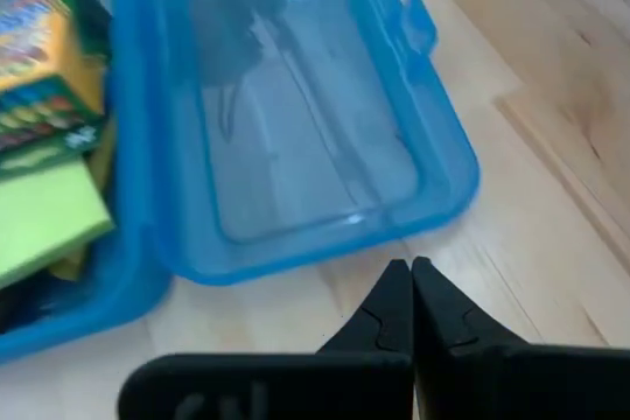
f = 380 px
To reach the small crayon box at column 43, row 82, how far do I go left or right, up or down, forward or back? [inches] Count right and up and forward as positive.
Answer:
-6.1, 2.0, 3.2
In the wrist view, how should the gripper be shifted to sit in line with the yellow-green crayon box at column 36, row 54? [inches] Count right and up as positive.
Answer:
-6.4, 2.5
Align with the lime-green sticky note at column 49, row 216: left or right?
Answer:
left
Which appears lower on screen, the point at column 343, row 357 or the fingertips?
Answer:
the point at column 343, row 357
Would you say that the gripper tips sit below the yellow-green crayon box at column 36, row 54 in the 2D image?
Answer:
yes
